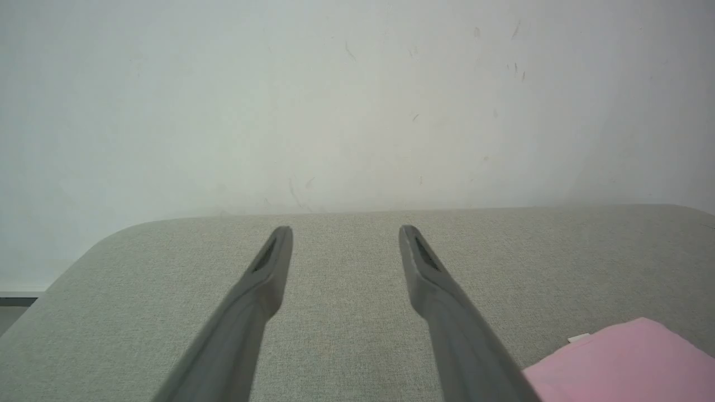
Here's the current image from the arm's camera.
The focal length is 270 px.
Which is closer: the point at (127, 385), the point at (508, 35)?
=> The point at (127, 385)
Depth-wise, the point at (537, 86) or the point at (55, 240): which comes first?
=> The point at (537, 86)
What is the distance between the camera and the point at (132, 97)?
=> About 0.457 metres
What distance is the point at (90, 86) from the camera at?
=> About 0.442 metres
Work out how far the point at (597, 225) is from the camera's viewpoint.
=> About 0.413 metres
